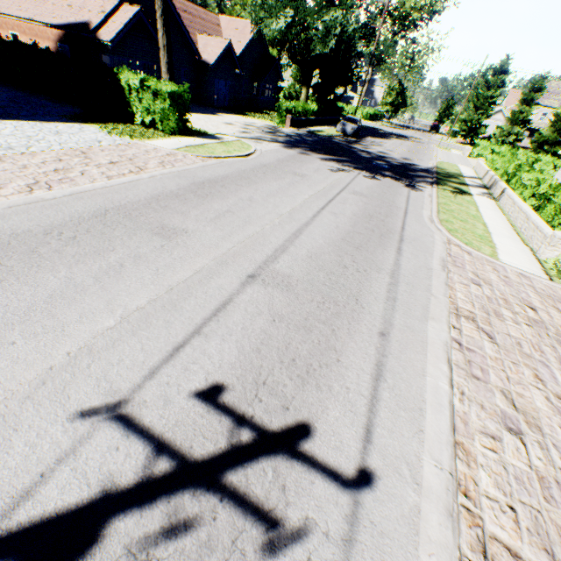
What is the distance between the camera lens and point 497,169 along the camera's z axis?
20.3m

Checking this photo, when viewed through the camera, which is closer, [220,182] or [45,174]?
[45,174]

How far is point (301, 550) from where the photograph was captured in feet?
8.02

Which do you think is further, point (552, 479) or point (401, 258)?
point (401, 258)

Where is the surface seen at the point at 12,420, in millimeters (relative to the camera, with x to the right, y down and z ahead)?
(-2724, 1422, 2854)

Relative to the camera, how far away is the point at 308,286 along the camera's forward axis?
5727 millimetres

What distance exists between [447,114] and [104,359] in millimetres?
74552

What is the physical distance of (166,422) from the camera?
311 cm

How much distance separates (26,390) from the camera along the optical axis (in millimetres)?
3109

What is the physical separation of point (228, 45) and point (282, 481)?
1298 inches

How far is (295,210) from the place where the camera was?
900 centimetres

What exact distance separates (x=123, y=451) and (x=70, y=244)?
14.1ft

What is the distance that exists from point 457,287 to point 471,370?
110 inches

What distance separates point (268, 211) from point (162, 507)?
7.33 m

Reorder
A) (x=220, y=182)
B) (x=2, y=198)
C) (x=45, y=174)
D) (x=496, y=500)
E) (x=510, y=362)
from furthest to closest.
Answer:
1. (x=220, y=182)
2. (x=45, y=174)
3. (x=2, y=198)
4. (x=510, y=362)
5. (x=496, y=500)

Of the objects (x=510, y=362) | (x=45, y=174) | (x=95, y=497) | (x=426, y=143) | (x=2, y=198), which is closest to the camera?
(x=95, y=497)

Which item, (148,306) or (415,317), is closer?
(148,306)

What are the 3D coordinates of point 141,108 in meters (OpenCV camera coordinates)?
(-6.79, -8.42, 13.71)

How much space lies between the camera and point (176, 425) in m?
3.09

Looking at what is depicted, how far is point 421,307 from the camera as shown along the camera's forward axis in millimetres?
5844

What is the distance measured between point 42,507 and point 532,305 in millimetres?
9229

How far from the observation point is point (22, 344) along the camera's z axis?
11.6ft

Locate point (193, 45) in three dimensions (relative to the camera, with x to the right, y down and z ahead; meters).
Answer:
(-7.40, -19.98, 23.81)
